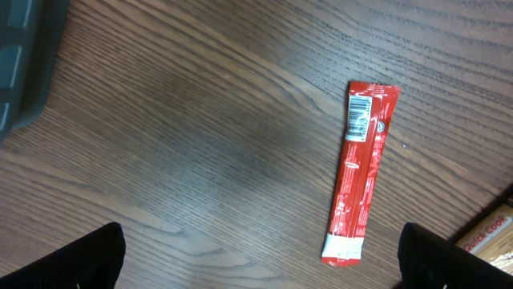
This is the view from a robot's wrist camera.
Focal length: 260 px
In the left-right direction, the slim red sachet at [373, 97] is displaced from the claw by 8.4 cm to the right.
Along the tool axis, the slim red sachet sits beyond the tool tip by 11.3 cm.
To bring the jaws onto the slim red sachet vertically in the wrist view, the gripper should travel 2.1 cm up.
